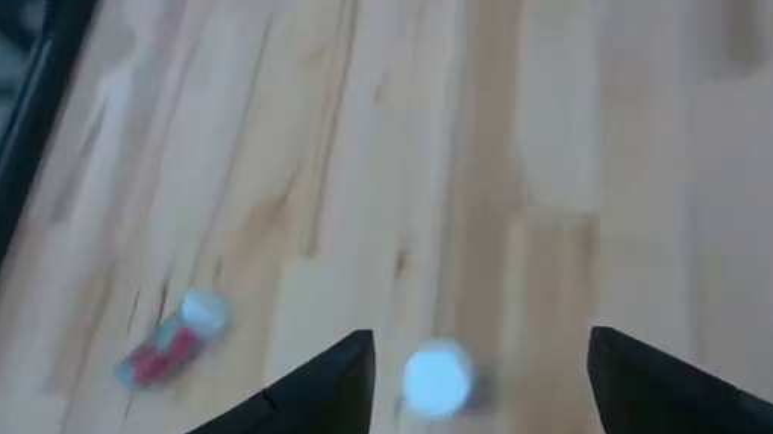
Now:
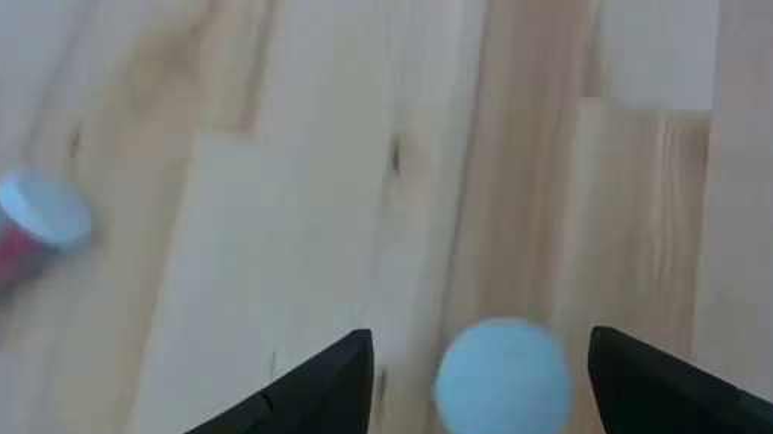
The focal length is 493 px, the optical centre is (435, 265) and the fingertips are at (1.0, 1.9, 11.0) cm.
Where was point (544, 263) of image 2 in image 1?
[495, 328]
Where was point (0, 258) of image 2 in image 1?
[179, 346]
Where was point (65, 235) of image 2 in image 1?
[213, 328]
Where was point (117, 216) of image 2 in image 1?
[242, 313]
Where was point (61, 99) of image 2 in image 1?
[210, 244]
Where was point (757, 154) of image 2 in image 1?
[629, 237]
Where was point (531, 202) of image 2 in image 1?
[484, 286]
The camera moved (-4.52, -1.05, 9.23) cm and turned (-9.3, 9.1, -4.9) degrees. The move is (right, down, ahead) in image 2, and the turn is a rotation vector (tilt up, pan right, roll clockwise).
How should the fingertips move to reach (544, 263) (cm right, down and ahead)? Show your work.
In image 1: (495, 328)
Lens distortion: small
Corrected for the turn = (495, 328) rotated by (9.3, -9.1, 4.9) degrees = (414, 249)
Disparity in x = 414 - 544 = -130 px
Pixels from centre = 414 - 435 = -21 px
Depth = (focal length × move right - pixels from centre × move ahead) / disparity = (493 × (-4.52) - (-21) × 9.23) / (-130) = (-2228.36 - (-193.83)) / (-130) = -2034.53 / (-130) = 15.7 cm
Right of the camera = (x - centre x) × depth / focal length = (544 - 435) × 15.7 / 493 = 3.5 cm
Down from the camera = (y - centre y) × depth / focal length = (263 - 265) × 15.7 / 493 = -0.1 cm
Offset = (right, down, depth) - fingertips = (3.5, -0.1, 15.7) - (1.0, 1.9, 11.0) = (2.5, -2.0, 4.7) cm
Would closing now pinch that exact spot? no
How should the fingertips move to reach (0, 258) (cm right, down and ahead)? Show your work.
In image 1: (179, 346)
Lens distortion: small
Corrected for the turn = (179, 346) rotated by (9.3, -9.1, 4.9) degrees = (70, 242)
Disparity in x = 70 - 0 = 70 px
Pixels from centre = 70 - 435 = -365 px
Depth = (focal length × move right - pixels from centre × move ahead) / disparity = (493 × (-4.52) - (-365) × 9.23) / 70 = (-2228.36 - (-3368.95)) / 70 = 1140.59 / 70 = 16.3 cm
Right of the camera ≈ -14.6 cm
Down from the camera ≈ -0.2 cm
Offset = (right, down, depth) - fingertips = (-14.6, -0.2, 16.3) - (1.0, 1.9, 11.0) = (-15.6, -2.1, 5.3) cm
Would closing now pinch that exact spot? no
